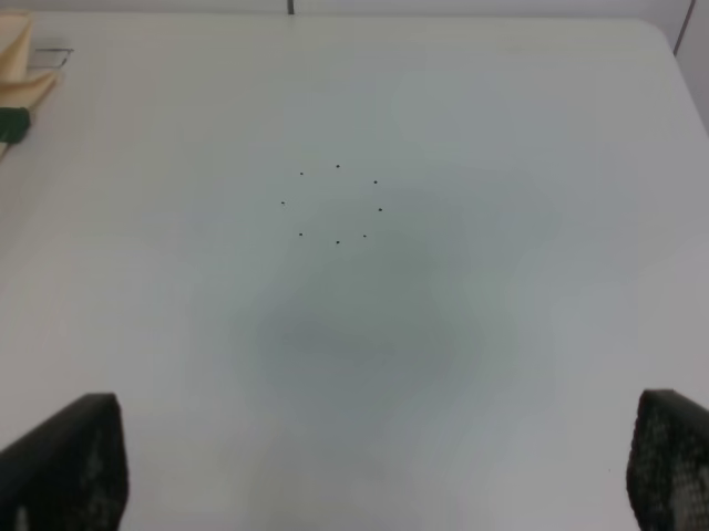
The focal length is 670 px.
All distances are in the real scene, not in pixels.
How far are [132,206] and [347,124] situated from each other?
0.648 feet

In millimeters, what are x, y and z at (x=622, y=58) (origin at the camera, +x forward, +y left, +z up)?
(677, -263, 207)

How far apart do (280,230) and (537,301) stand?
195mm

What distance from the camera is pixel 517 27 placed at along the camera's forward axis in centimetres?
70.9

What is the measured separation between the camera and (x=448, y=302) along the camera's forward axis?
47.1cm

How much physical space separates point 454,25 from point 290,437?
0.489 meters

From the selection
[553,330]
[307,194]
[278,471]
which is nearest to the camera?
[278,471]

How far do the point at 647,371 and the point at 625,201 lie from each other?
0.160m

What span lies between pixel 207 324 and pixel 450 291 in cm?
16.9

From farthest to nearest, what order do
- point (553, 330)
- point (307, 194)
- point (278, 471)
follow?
point (307, 194) > point (553, 330) > point (278, 471)

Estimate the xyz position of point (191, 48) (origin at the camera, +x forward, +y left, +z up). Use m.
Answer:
(0.669, 0.163, 0.215)

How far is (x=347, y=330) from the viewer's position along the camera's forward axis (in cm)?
45.4

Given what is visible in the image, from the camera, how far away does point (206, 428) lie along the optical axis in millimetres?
405

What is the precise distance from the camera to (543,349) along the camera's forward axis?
0.448m

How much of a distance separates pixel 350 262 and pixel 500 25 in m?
0.364

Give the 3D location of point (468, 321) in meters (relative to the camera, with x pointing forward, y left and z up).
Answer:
(0.461, -0.076, -0.037)

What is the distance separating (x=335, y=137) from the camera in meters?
0.585

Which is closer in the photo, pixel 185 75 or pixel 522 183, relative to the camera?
pixel 522 183

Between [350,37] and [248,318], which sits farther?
[350,37]

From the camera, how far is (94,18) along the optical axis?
70.0 cm

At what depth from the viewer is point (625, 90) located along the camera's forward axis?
2.104 feet

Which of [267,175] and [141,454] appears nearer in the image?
[141,454]

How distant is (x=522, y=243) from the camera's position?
1.671 feet
